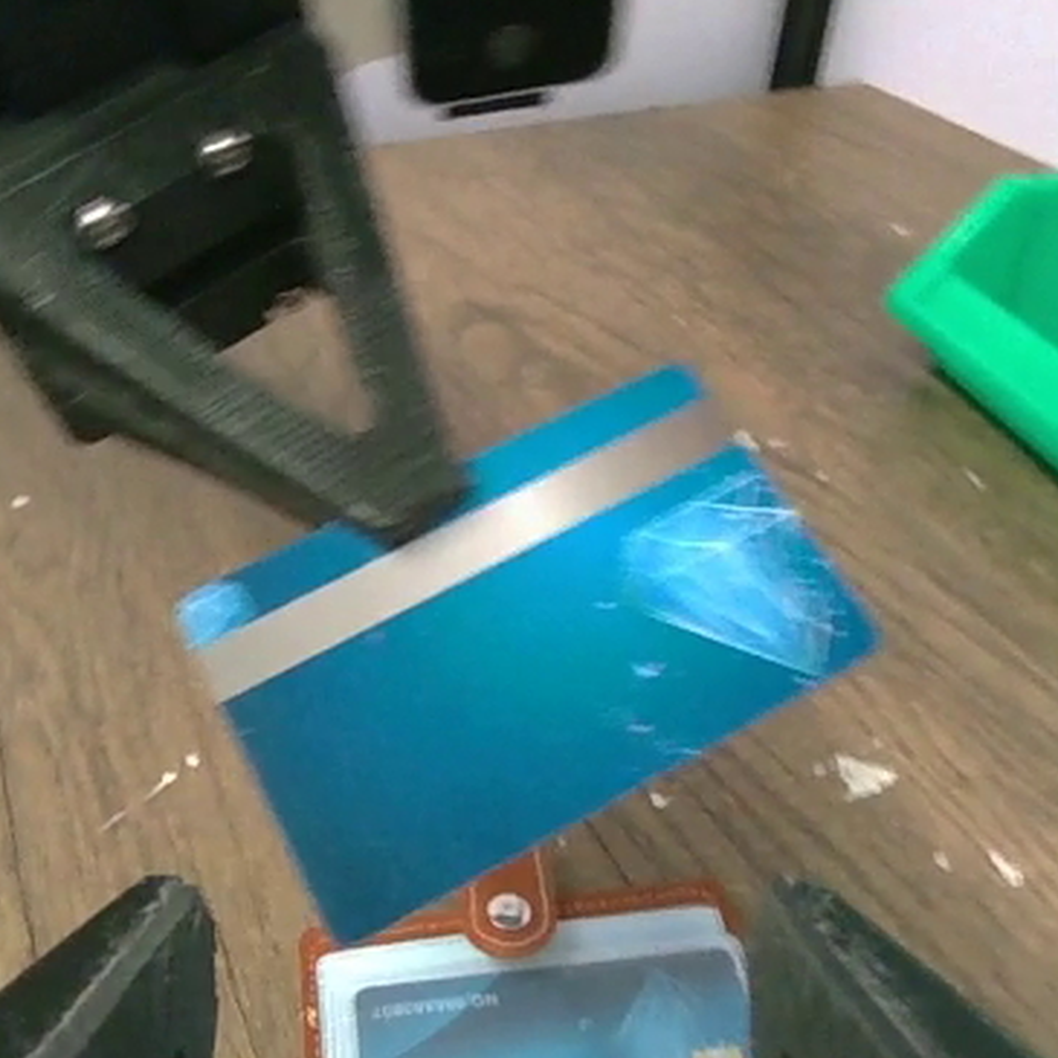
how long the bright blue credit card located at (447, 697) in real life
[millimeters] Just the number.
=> 84
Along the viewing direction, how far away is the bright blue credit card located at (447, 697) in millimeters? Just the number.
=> 154
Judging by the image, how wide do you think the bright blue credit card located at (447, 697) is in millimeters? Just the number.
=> 46
